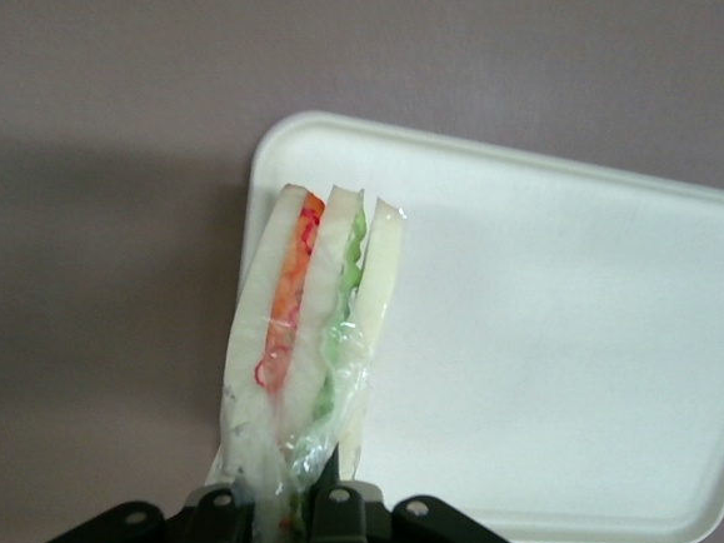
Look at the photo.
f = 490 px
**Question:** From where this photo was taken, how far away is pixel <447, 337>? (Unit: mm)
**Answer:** 312

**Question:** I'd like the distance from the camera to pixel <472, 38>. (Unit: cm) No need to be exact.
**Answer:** 28

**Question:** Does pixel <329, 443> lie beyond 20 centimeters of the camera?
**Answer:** Nope.

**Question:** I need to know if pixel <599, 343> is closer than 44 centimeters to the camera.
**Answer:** Yep.

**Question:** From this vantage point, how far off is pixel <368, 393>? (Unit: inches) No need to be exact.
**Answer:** 12

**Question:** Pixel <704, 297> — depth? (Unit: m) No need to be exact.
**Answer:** 0.33

